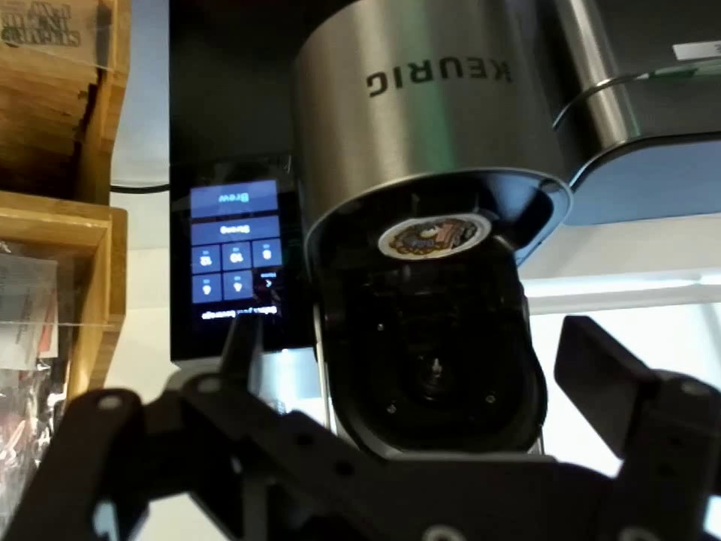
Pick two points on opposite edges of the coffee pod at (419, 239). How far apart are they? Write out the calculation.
Actual size ≈ 5.2 cm
Edges: (377, 244), (490, 231)
Size in pixels = √((490 - 377)² + (244 - 231)²) = 114 px
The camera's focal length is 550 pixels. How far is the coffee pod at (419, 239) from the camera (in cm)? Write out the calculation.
Depth = focal length × actual size / size in pixels = 550 × 5.2 / 114 = 25.1 cm
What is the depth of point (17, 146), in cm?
34.4
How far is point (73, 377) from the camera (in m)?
0.288
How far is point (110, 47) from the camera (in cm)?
29.3
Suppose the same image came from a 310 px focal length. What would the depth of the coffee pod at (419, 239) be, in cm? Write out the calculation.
Depth = focal length × actual size / size in pixels = 310 × 5.2 / 114 = 14.1 cm
